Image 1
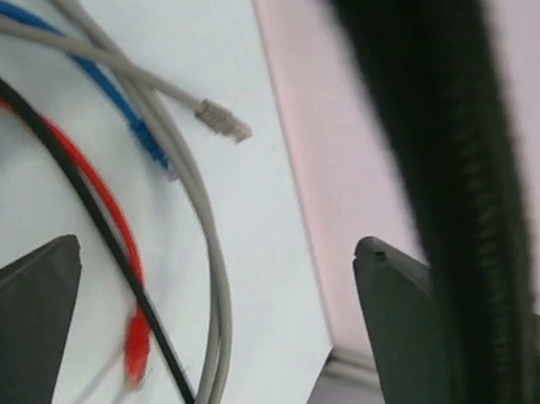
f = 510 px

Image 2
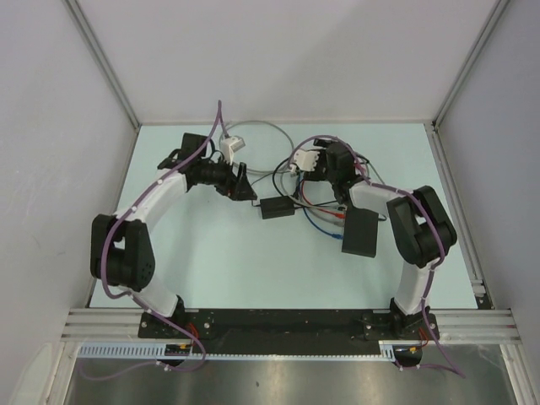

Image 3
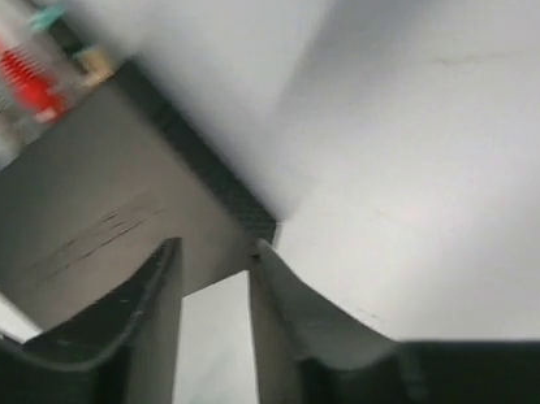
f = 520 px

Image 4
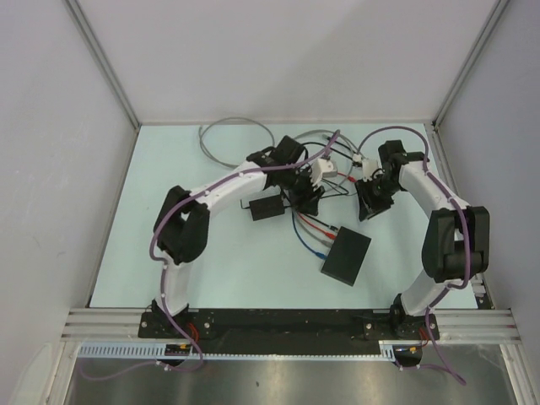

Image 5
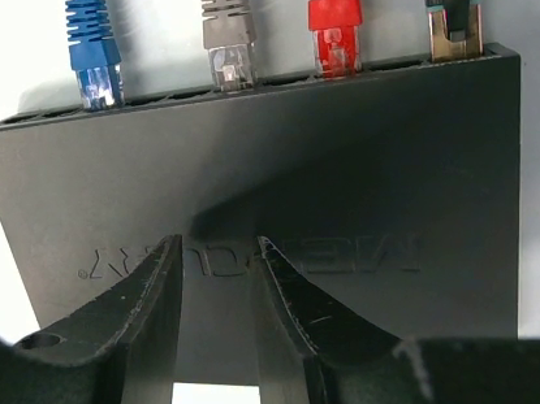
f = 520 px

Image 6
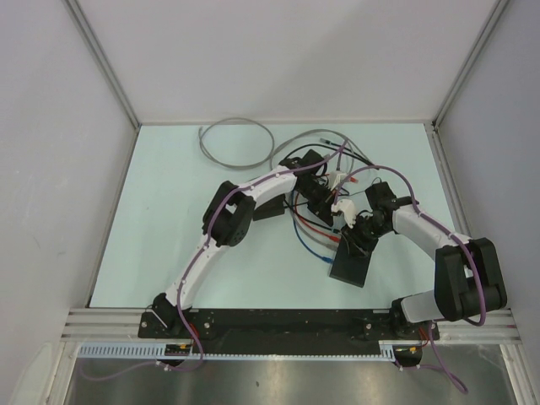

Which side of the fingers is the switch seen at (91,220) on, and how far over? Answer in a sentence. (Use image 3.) The off-center distance of the switch seen at (91,220) from the gripper centerline is 5.6 cm left.
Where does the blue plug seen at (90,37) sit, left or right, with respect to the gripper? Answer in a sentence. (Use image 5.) The lateral correction needed for the blue plug seen at (90,37) is to the left.
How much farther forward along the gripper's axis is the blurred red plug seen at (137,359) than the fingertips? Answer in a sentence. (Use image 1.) Along where the gripper points, the separation between its tips and the blurred red plug seen at (137,359) is 2.5 cm.
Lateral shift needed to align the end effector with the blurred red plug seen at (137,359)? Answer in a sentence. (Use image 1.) The side-to-side move that centers the gripper on the blurred red plug seen at (137,359) is 4.4 cm left.
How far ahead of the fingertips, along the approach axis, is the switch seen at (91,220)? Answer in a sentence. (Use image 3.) For the fingertips to be even with the switch seen at (91,220), the arm must advance 5.8 cm.
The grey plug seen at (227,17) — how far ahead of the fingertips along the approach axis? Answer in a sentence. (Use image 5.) For the fingertips to be even with the grey plug seen at (227,17), the arm must advance 4.4 cm.
